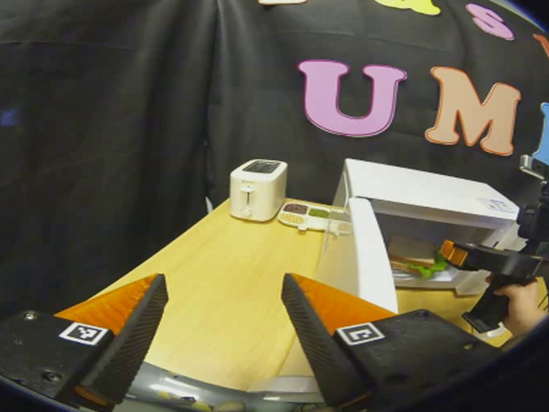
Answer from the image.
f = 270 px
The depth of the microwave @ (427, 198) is 37.9 cm.
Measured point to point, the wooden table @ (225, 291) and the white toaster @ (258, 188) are 32.8 cm apart.
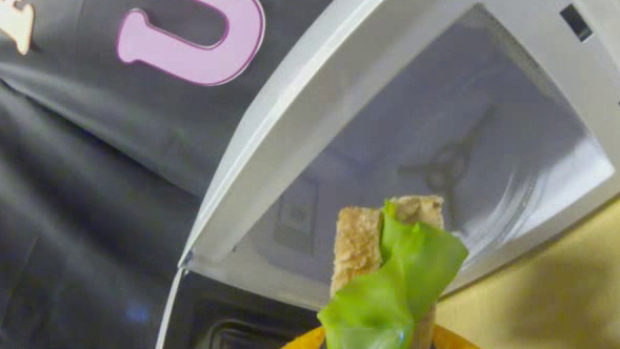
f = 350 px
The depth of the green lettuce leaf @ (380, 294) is 9.8 cm.
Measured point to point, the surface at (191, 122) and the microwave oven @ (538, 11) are 70.8 cm apart.
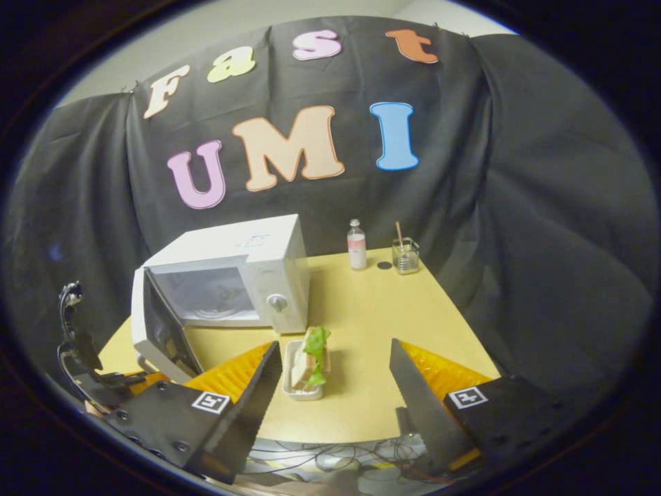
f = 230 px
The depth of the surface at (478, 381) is 7.1 cm.
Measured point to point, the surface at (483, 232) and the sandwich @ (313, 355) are 92.5 cm apart.
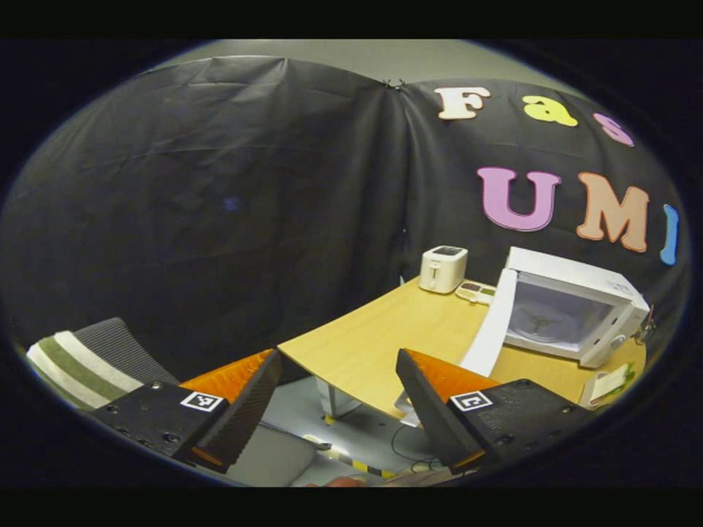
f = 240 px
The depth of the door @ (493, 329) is 25.3 cm.
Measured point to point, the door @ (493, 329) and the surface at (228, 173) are 69.9 cm apart.
